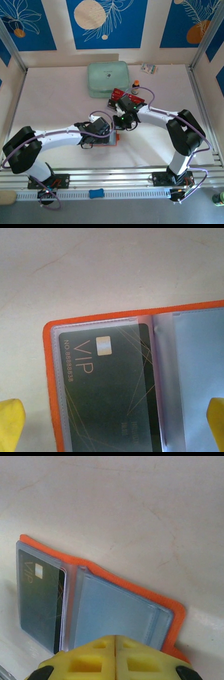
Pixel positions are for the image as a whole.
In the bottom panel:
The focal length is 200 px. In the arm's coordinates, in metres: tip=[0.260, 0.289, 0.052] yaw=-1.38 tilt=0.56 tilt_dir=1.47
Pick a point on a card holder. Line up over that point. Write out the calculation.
Card holder: at (118, 605)
Where the gripper would land: (141, 615)
Offset right in the image: about -0.017 m
Offset up in the image: about 0.003 m
Image right, in the arm's axes = (cos(yaw), sin(yaw)) = (cos(-1.38), sin(-1.38)) = (0.190, -0.982)
Image up, in the arm's axes = (-sin(yaw), cos(yaw)) = (0.982, 0.190)
Move = offset right * image right + offset up * image up = -0.017 * (0.190, -0.982) + 0.003 * (0.982, 0.190) = (0.000, 0.017) m
Target = tip + move = (0.260, 0.289) + (0.000, 0.017) = (0.260, 0.306) m
Distance to move = sqrt(0.000^2 + 0.017^2) = 0.017 m
Lined up before moving (within 0.02 m)? 0.017 < 0.02, so yes
